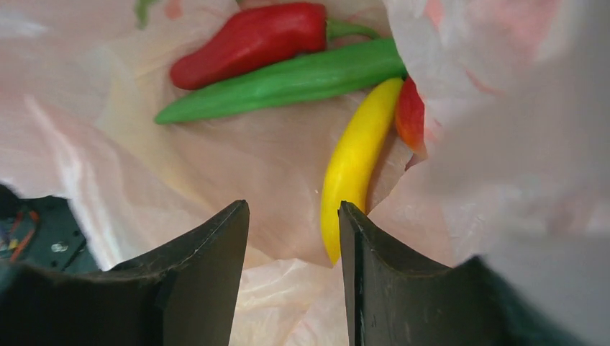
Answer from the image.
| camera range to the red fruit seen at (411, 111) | 19.3cm |
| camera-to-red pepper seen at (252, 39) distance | 23.9cm |
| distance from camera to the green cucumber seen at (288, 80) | 24.2cm |
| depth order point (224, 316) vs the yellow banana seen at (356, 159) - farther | The yellow banana seen at (356, 159) |
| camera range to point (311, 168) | 25.6cm |
